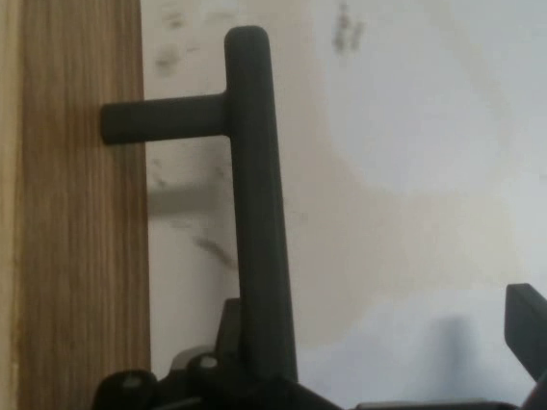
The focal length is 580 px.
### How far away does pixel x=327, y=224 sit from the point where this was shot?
It's 25cm away.

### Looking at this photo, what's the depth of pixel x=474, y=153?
It's 25cm away.

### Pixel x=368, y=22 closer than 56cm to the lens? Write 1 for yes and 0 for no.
1

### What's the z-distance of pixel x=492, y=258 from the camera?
Maybe 24cm.

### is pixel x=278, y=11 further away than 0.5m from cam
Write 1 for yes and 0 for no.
0

